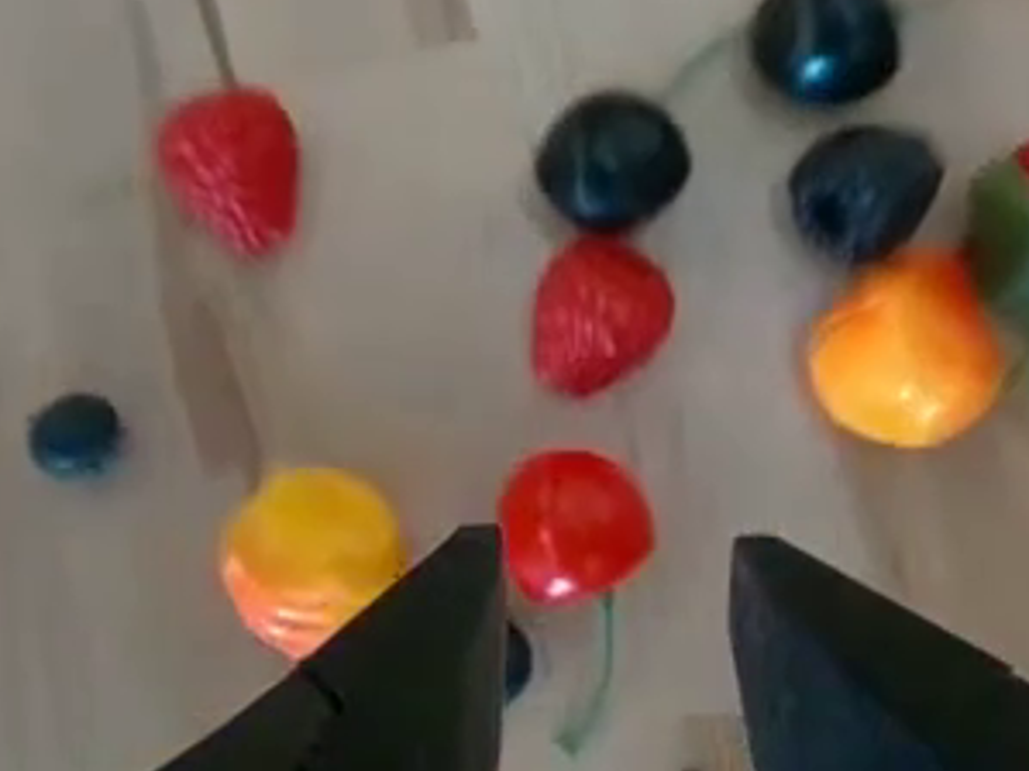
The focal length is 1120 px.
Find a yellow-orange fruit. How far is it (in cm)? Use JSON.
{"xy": [311, 552], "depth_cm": 17.3}
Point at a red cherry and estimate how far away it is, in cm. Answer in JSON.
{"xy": [573, 524], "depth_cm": 18.2}
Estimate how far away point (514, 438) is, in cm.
19.9
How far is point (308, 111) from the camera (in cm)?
19.9
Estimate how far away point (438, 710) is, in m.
0.070
